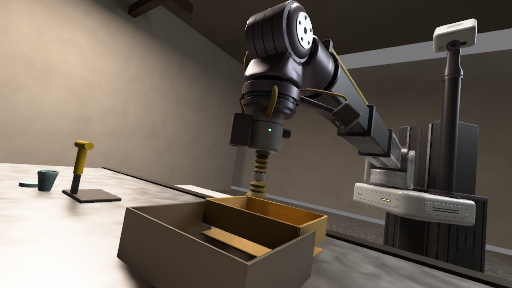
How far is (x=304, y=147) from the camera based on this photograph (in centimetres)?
671.3

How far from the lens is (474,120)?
15.346 ft

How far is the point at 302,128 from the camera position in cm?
684.6

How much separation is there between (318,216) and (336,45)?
573.5 centimetres

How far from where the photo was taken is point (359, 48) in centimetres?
518.7

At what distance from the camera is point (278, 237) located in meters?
0.25

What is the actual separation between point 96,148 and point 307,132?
525.7 cm

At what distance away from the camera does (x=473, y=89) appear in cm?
476.2

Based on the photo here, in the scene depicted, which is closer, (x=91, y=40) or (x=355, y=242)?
(x=355, y=242)

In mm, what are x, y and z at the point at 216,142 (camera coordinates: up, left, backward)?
(43, 1124, -6252)

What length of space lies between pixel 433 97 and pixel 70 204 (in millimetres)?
6626

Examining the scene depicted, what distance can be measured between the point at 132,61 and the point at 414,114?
20.835ft

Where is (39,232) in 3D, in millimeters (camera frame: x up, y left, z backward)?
(-110, 269, -273)

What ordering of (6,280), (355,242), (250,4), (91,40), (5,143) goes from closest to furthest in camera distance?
(6,280) → (355,242) → (5,143) → (91,40) → (250,4)

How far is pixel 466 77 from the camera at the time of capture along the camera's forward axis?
4.86m

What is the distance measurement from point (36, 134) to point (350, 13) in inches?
219.31

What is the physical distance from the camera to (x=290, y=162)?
6895mm

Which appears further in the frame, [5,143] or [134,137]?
[134,137]

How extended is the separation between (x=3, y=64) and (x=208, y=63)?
373.6 centimetres

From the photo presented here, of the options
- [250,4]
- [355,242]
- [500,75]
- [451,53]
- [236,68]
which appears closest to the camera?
[355,242]

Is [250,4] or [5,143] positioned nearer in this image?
[5,143]

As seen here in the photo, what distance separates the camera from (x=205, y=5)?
14.646 ft

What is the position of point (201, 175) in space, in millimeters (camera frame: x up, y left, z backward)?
(-842, 1457, -5874)
